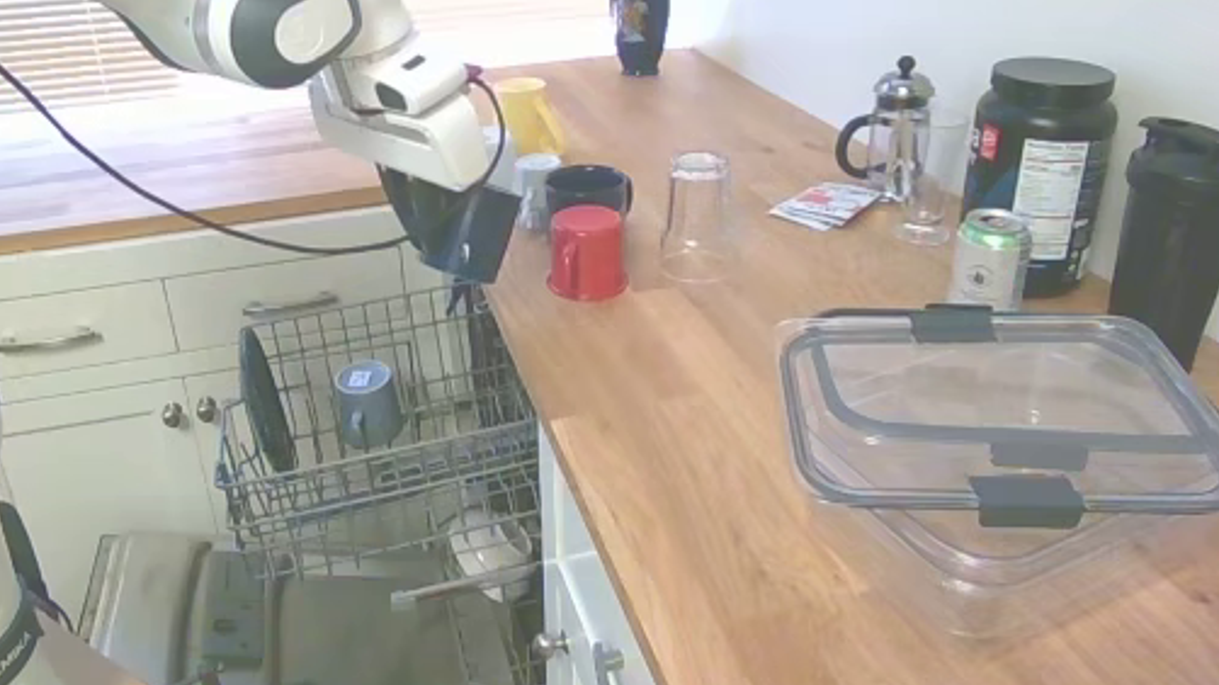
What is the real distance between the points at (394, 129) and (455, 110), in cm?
7.1
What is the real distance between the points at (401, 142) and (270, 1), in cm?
18.8
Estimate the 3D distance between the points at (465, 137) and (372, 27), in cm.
11.5
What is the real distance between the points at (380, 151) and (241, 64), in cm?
19.3
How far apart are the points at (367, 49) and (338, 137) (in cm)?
14.8
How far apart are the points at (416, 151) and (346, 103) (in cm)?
7.2
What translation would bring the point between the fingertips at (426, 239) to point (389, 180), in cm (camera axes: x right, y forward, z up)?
-3.1, -3.5, 5.5
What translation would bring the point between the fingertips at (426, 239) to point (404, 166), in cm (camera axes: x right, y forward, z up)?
-1.3, -8.4, 6.7
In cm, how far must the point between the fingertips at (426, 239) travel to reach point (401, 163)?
10.9
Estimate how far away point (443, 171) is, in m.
0.80
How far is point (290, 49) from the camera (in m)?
0.69
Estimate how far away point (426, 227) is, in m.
0.89
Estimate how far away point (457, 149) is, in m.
0.78
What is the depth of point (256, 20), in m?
0.67
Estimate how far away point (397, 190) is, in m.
0.89
